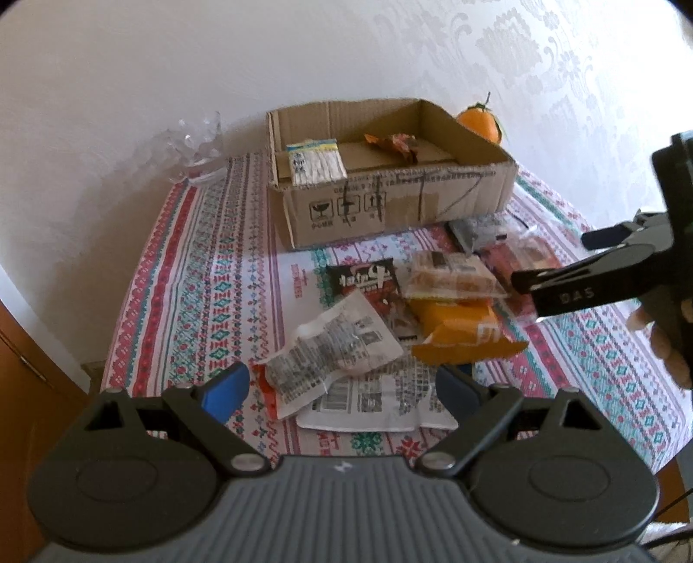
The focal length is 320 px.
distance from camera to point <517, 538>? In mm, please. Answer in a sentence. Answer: The camera sees point <517, 538> at a depth of 35 mm.
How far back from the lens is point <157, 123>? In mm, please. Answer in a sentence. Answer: From where the picture was taken, point <157, 123> is about 399 mm away.
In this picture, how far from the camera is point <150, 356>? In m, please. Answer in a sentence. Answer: Point <150, 356> lies at roughly 0.229 m from the camera.
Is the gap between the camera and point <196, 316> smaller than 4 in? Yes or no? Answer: no
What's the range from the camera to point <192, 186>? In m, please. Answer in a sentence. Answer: Point <192, 186> lies at roughly 0.429 m from the camera.
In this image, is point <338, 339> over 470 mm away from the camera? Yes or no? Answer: no
